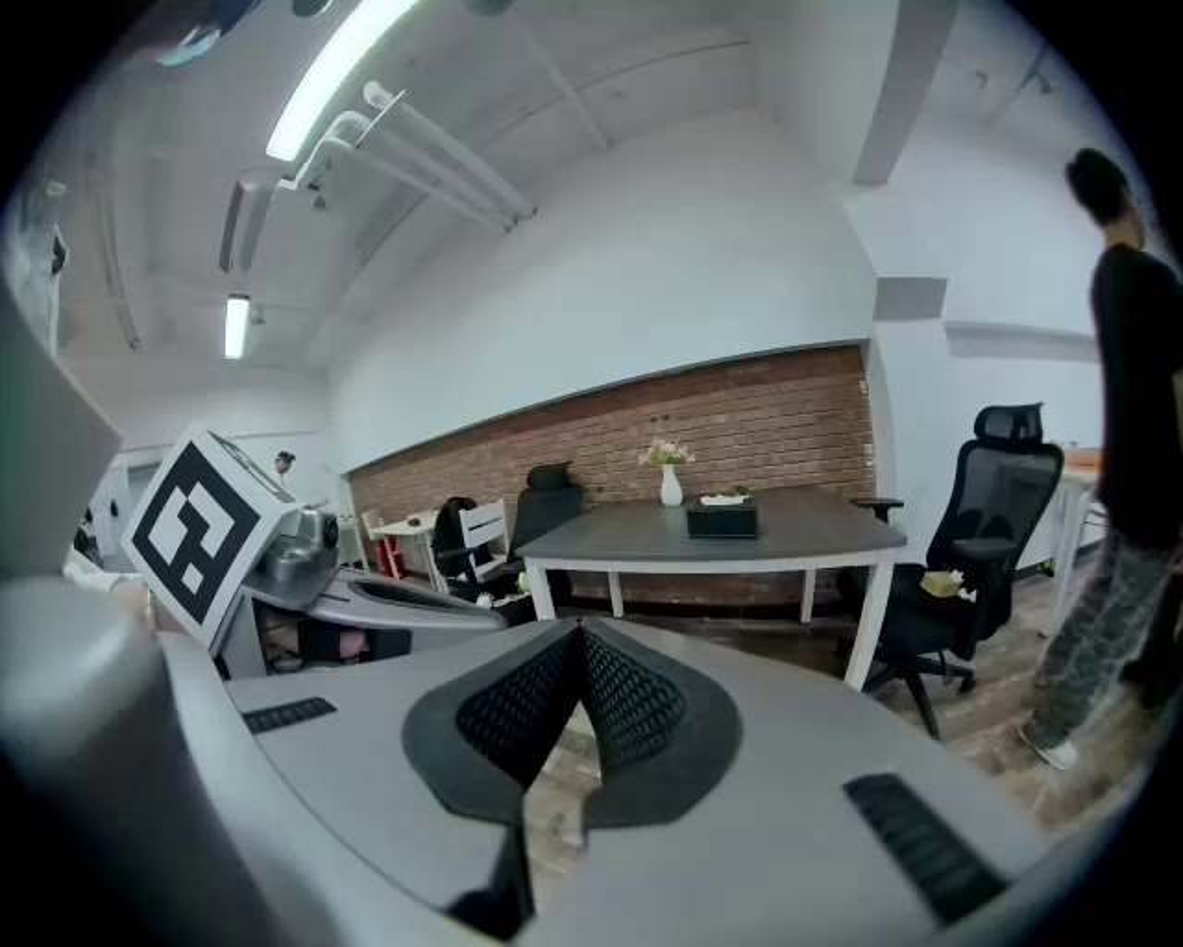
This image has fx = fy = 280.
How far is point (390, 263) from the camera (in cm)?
186.9
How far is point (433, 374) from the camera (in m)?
1.998
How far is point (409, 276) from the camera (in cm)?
201.5
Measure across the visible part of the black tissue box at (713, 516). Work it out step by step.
Real span: about 20.6 cm
Endpoints: (686, 516), (756, 516)
Span in pixels = 756 - 686 = 70 px
